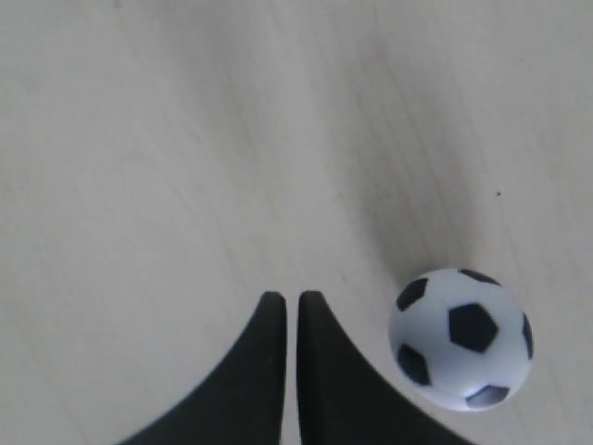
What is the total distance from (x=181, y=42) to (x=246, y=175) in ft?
0.14

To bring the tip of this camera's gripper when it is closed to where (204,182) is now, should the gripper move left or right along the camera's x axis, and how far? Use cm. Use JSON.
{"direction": "left", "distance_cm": 2.7}

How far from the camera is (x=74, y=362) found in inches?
6.14

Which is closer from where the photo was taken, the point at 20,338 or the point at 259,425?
the point at 259,425

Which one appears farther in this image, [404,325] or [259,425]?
[404,325]

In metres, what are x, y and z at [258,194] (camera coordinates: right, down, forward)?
(-0.011, -0.003, 0.135)

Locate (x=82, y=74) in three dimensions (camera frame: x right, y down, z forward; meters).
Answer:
(-0.062, -0.038, 0.135)

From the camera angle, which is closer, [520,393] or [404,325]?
[404,325]

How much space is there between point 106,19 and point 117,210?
0.184 feet

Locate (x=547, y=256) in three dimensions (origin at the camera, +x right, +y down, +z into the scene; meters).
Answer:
(0.069, 0.015, 0.127)

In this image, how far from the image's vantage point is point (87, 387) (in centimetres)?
15.7

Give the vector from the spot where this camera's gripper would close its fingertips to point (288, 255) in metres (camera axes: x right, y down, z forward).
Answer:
(-0.001, -0.016, 0.017)

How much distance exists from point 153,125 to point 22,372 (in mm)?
100

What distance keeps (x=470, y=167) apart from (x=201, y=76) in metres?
0.08

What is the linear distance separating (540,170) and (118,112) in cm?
12.0

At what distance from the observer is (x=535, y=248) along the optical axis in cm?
12.7

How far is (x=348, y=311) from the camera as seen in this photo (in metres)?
0.14

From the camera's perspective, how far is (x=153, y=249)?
144 millimetres

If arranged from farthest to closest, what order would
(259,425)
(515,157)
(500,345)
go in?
(515,157), (500,345), (259,425)

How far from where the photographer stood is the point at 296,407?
0.10 m

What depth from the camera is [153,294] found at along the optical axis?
0.482ft

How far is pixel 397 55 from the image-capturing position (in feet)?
0.40

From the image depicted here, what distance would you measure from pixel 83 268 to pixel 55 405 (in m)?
0.05

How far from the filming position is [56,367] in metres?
0.16

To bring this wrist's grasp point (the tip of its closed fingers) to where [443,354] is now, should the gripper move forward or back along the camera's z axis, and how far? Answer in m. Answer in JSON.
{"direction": "back", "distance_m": 0.017}

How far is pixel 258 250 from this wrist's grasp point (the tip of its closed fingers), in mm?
28

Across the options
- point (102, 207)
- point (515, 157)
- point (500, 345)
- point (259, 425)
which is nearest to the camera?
point (259, 425)
